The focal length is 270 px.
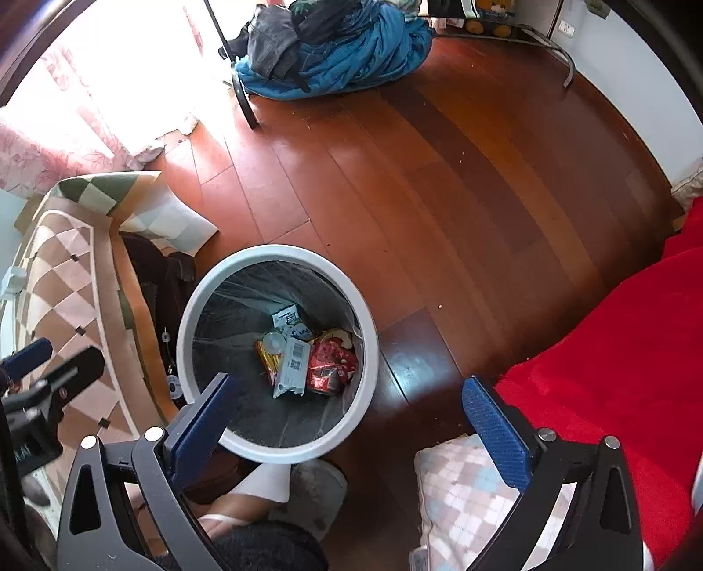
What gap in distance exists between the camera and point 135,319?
326 mm

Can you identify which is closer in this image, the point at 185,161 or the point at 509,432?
the point at 509,432

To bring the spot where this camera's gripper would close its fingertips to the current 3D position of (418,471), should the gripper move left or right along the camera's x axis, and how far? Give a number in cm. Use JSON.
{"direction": "right", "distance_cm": 8.7}

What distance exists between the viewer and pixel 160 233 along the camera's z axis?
1.591 ft

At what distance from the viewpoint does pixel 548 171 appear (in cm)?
55.6

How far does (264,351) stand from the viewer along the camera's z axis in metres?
0.463

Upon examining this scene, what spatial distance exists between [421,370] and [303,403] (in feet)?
0.787

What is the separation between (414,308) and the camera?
21.14 inches

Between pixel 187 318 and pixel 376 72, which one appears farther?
pixel 376 72

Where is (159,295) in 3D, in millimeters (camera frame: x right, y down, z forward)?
(-464, -2, 537)

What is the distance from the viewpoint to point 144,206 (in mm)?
410

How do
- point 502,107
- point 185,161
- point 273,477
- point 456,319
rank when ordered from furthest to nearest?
point 185,161
point 502,107
point 456,319
point 273,477

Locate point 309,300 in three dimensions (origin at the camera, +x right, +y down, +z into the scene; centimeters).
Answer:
(-6.4, 0.6, 41.6)

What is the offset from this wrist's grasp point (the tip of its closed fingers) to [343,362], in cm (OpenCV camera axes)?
(-1.2, 7.5, 31.9)

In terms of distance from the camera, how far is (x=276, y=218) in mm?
611

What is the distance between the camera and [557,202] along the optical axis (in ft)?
1.768

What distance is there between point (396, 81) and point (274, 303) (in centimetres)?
80.3

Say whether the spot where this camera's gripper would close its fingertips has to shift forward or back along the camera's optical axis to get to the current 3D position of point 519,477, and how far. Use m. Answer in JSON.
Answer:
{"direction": "back", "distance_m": 0.072}

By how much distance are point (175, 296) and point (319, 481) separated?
52.1cm

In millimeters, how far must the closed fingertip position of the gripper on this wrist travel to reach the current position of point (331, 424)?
190

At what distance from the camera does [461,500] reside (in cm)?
18.0

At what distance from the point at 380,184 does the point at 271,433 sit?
55.5cm

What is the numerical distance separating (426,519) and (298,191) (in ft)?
2.209

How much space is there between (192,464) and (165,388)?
0.375 metres

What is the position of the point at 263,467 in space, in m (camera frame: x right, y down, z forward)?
(-0.153, 0.304, 0.391)

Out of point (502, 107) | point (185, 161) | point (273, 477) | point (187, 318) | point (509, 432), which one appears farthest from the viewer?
point (185, 161)

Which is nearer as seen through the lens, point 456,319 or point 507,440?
point 507,440
